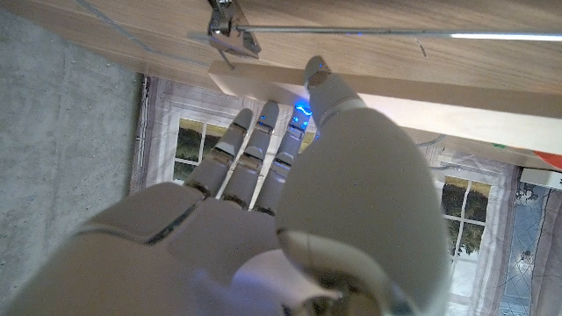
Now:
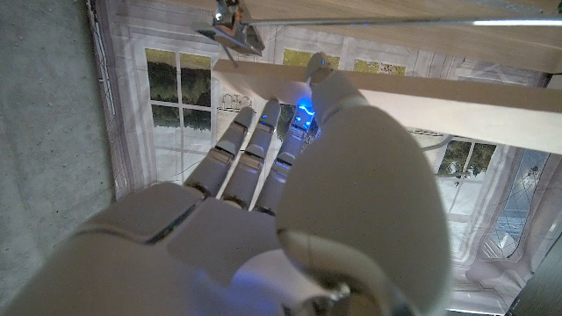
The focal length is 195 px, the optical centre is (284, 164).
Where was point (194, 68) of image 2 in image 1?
[216, 136]
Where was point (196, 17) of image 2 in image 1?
[224, 99]
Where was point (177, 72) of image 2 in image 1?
[202, 137]
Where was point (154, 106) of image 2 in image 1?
[176, 163]
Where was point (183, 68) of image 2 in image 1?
[207, 135]
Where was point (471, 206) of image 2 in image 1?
[469, 287]
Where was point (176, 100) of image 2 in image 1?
[196, 159]
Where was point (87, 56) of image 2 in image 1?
[131, 119]
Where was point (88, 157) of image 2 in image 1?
[108, 201]
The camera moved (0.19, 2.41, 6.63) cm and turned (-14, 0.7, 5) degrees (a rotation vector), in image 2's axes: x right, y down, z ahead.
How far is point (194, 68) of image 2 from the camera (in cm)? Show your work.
In image 1: (216, 136)
Lens distortion: small, but non-square pixels can throw off triangulation
Depth ~ 52.3 cm
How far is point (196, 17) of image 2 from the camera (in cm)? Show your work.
In image 1: (224, 99)
Lens distortion: small, but non-square pixels can throw off triangulation
Depth ~ 48.4 cm
